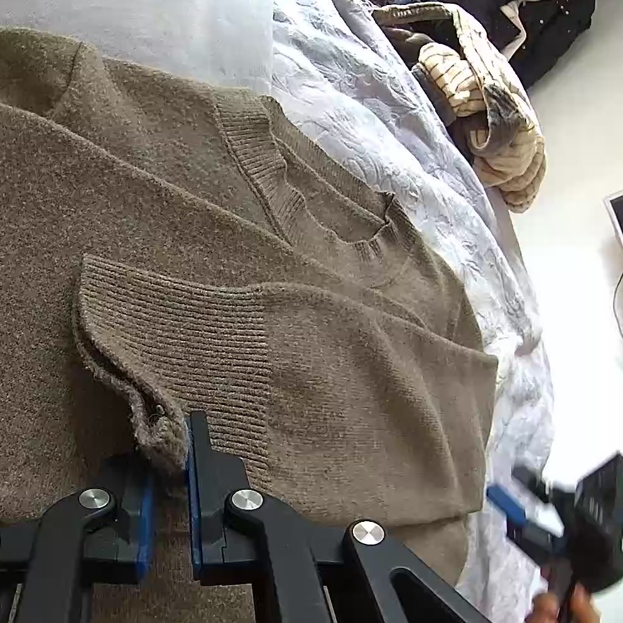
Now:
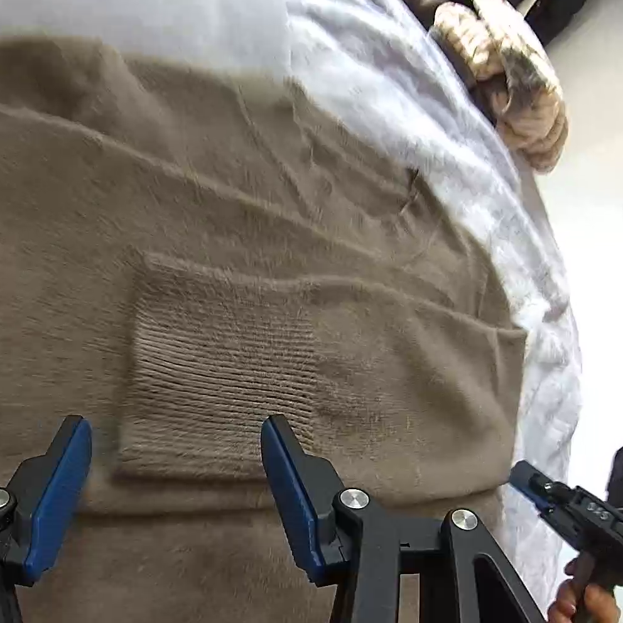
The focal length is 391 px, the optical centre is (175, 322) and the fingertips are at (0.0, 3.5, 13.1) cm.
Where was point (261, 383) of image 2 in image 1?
[206, 395]
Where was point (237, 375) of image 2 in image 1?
[179, 385]
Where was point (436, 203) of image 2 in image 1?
[410, 230]
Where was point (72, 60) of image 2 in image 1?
[52, 58]
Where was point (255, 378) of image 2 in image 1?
[200, 389]
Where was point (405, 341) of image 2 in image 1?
[368, 355]
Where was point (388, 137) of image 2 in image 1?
[364, 163]
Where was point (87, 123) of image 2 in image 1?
[59, 120]
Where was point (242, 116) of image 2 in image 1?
[216, 128]
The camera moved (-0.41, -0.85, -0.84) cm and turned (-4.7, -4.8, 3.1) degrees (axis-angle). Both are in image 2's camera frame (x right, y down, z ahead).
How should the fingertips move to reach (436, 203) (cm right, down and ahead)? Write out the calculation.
Same point in image 1: (410, 230)
Lens distortion: too large to triangulate
Depth by eye ≈ 23.4 cm
Right of the camera ≈ 19.5 cm
Down from the camera ≈ -9.0 cm
Offset = (right, down, depth) - fingertips = (19.5, -9.0, 23.4) - (0.0, 3.5, 13.1) = (19.5, -12.5, 10.3) cm
Would the fingertips close on that exact spot? no
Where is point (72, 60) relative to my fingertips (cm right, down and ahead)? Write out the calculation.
Same point in image 1: (52, 58)
Lens distortion: too large to triangulate
Depth by eye ≈ 13.6 cm
Right of the camera ≈ -4.4 cm
Down from the camera ≈ -11.3 cm
Offset = (right, down, depth) - fingertips = (-4.4, -11.3, 13.6) - (0.0, 3.5, 13.1) = (-4.4, -14.8, 0.5) cm
Would the fingertips close on that exact spot? no
